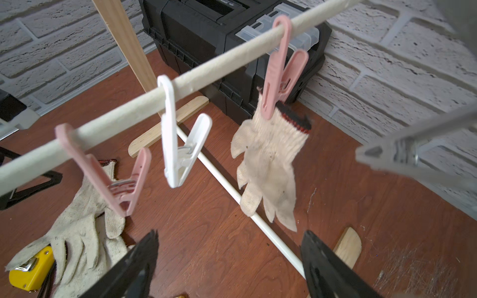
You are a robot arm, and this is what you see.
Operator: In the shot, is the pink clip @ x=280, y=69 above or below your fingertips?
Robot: above
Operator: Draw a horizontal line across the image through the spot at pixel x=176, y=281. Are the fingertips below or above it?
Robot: above
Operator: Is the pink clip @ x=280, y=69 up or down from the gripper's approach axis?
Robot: up
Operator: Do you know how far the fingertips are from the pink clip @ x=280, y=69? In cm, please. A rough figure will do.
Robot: roughly 12 centimetres
